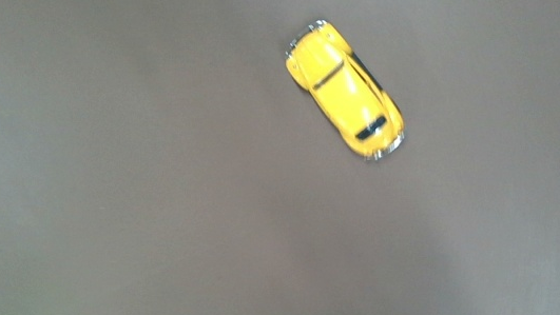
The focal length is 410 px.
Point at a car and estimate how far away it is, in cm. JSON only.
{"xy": [324, 64], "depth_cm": 28.8}
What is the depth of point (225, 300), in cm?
39.9
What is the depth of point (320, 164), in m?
0.35
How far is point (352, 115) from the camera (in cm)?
29.3
